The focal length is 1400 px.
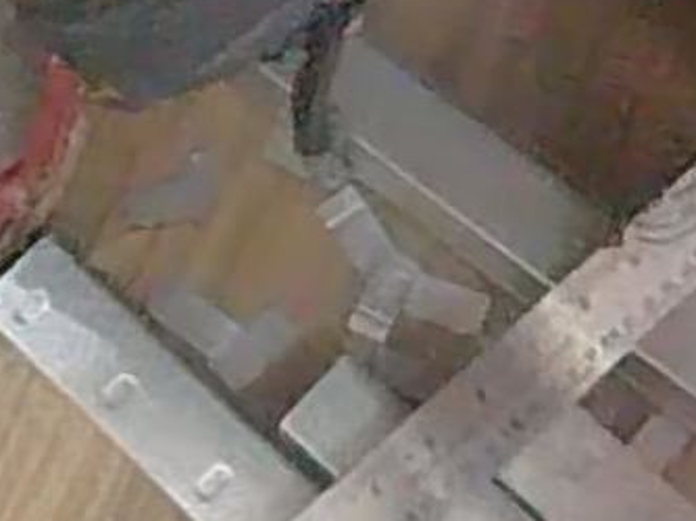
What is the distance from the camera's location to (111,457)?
0.540 meters

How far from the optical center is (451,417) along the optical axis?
493 millimetres

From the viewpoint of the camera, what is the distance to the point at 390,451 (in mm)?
491

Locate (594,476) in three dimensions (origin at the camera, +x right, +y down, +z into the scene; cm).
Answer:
(8.7, 7.7, 50.2)

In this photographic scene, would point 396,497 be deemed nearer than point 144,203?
Yes

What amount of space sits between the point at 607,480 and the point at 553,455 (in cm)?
2.2

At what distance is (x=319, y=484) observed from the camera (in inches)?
19.55

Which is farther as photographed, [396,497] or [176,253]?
[176,253]

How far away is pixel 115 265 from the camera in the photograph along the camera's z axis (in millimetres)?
560

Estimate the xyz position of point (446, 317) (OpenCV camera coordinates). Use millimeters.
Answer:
(39, 23, 556)

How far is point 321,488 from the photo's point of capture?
1.615ft

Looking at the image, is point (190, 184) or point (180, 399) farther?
point (190, 184)

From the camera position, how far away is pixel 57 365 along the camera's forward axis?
0.513m

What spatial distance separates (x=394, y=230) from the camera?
1.865 feet

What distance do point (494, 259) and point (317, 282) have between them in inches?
2.78

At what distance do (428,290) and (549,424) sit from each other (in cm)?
8.5

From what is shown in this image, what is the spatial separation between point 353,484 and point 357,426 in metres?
0.021

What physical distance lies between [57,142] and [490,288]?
0.598ft

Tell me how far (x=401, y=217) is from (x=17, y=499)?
18.9cm

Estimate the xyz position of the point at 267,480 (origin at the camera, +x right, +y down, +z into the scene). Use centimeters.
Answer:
(-2.9, 7.9, 50.0)

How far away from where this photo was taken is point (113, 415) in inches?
20.03
